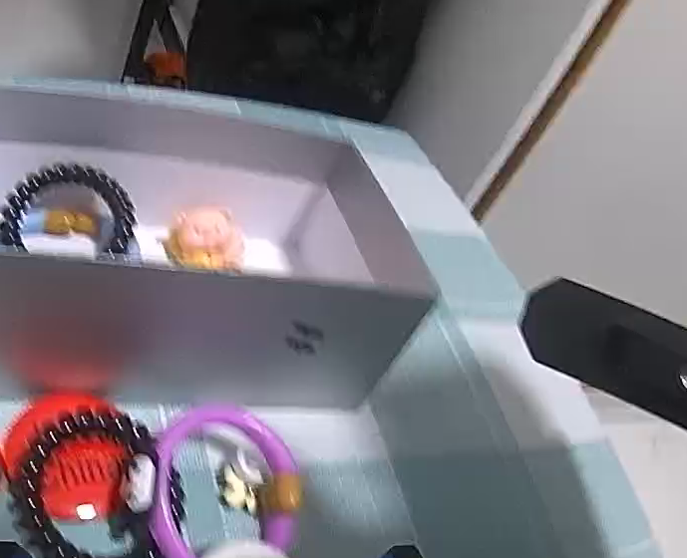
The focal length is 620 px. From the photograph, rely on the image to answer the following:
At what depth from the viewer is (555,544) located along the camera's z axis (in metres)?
0.23

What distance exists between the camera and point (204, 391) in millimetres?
196

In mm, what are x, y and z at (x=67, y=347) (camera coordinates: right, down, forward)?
(-78, 18, 162)

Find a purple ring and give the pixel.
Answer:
[219, 484]

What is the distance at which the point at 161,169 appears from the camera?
0.794ft

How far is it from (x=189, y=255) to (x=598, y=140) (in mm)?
433

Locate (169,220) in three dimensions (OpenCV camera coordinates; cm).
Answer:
(-7.4, -2.6, 25.8)

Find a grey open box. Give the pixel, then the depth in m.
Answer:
(125, 335), 0.167 m

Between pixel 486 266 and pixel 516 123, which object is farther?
pixel 516 123

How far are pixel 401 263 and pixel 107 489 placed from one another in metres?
0.13

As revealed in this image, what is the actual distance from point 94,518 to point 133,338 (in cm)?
5.4

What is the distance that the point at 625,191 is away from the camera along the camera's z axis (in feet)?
1.96

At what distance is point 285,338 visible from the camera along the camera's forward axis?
0.19m

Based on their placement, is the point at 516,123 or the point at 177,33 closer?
the point at 516,123

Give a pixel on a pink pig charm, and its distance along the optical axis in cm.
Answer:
(204, 237), 24.3 cm

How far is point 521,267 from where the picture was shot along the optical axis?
25.14 inches

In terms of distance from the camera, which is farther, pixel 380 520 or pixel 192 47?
pixel 192 47

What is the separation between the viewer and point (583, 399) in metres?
0.32

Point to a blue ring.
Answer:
[65,210]

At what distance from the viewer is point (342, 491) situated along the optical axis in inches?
7.99

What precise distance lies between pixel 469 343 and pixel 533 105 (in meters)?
0.27
